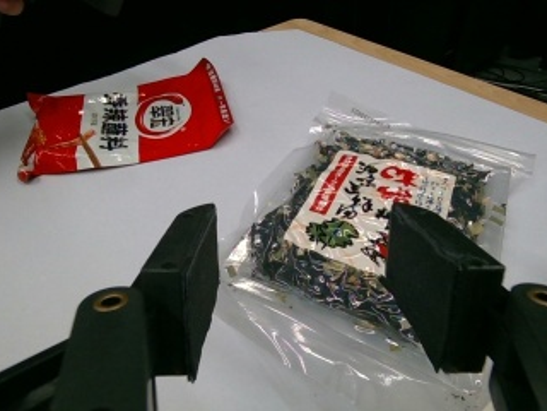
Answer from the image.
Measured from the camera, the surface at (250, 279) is 24.9 cm away.
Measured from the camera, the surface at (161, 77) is 48.8 cm away.
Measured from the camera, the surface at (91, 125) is 39.1 cm away.
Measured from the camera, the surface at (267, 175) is 30.8 cm away.
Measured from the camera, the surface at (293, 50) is 52.9 cm away.
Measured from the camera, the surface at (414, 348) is 20.8 cm away.
